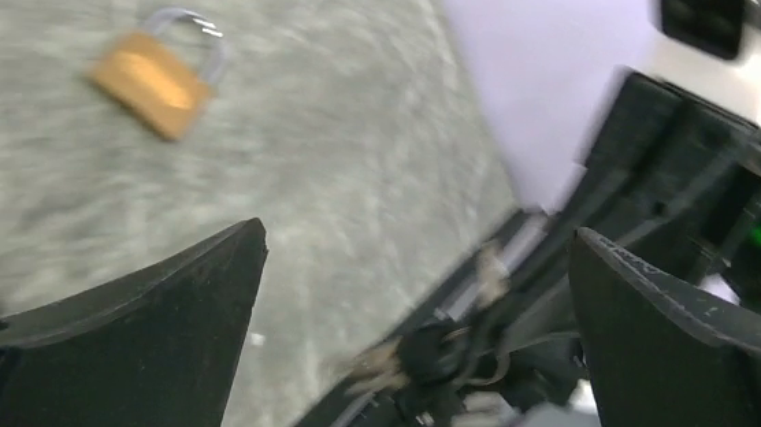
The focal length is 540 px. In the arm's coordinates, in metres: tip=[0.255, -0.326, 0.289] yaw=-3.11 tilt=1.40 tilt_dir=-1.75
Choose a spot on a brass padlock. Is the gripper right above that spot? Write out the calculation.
Brass padlock: pixel (141, 73)
Spot straight below the gripper: (61, 319)
Error right in the picture ≈ -0.002 m
Error up in the picture ≈ 0.160 m
Picture right, in the arm's axes = (cos(yaw), sin(yaw)) = (cos(-3.11), sin(-3.11)) = (-1.000, -0.032)
Picture up, in the arm's axes = (-sin(yaw), cos(yaw)) = (0.032, -1.000)
Move = error right × picture right + error up × picture up = -0.002 × (-1.000, -0.032) + 0.160 × (0.032, -1.000) = (0.007, -0.160) m
New position = tip + move = (0.255, -0.326) + (0.007, -0.160) = (0.262, -0.486) m
Length of the move = √(0.007² + (-0.160)²) = 0.160 m
Lined up (within 0.02 m)? 0.160 ≥ 0.02, so no
